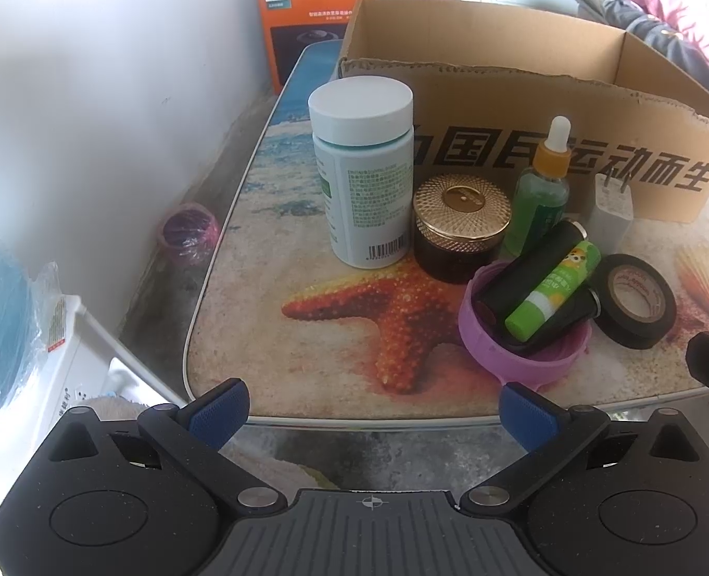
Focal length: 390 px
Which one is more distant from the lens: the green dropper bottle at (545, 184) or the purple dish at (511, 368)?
green dropper bottle
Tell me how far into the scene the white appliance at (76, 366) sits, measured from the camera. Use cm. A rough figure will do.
38
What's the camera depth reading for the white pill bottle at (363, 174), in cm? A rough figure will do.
18
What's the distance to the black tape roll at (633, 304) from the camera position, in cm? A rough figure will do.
19
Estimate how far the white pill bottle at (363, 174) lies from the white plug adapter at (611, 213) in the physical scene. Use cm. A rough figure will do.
15
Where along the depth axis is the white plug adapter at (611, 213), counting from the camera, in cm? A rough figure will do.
19
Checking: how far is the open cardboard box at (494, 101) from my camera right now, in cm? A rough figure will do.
19
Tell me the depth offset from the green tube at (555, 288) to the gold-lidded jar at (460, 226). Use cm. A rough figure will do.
3
